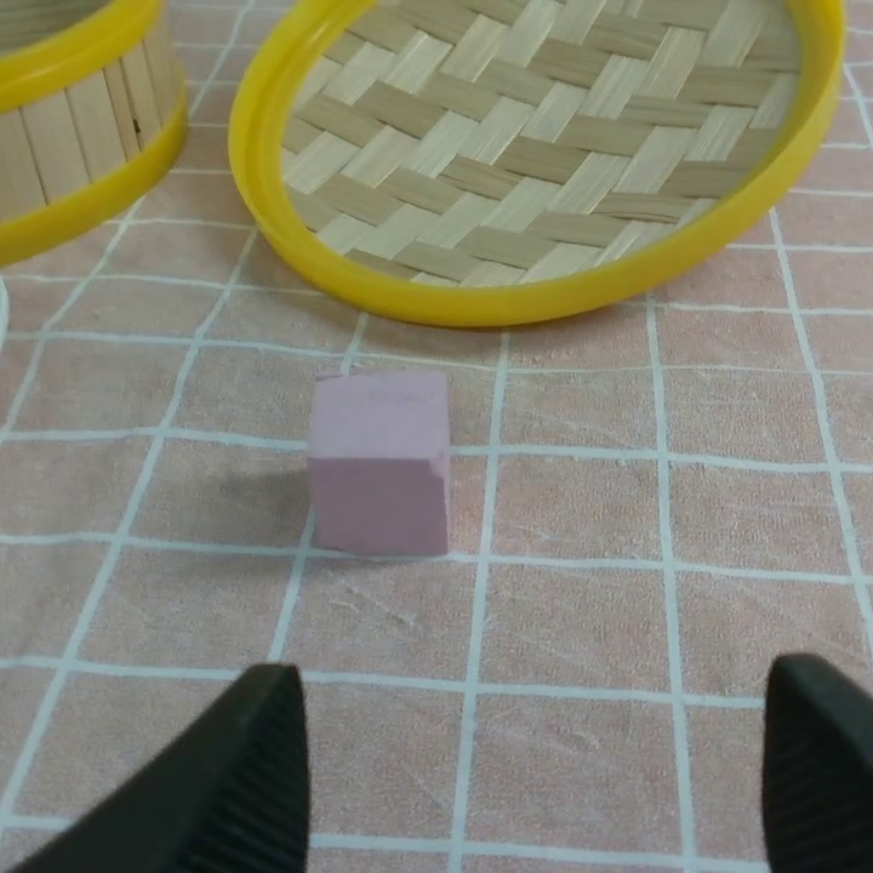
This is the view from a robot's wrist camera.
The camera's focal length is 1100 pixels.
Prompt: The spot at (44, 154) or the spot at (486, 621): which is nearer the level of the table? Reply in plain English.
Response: The one that's lower is the spot at (486, 621).

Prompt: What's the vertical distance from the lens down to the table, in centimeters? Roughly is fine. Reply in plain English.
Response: The camera is 21 cm above the table.

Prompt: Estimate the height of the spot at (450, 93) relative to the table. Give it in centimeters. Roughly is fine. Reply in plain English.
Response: The spot at (450, 93) is 2 cm above the table.

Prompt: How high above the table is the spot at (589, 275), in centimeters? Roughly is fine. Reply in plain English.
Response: The spot at (589, 275) is 2 cm above the table.

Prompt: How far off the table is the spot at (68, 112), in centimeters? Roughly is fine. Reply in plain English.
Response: Relative to the table, the height of the spot at (68, 112) is 4 cm.

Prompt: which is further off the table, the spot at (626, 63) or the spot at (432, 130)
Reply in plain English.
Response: Of the spot at (626, 63) and the spot at (432, 130), the spot at (626, 63) is higher.

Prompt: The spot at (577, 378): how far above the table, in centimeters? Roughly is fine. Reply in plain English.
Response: Measured up from the table, the spot at (577, 378) is at 0 cm.

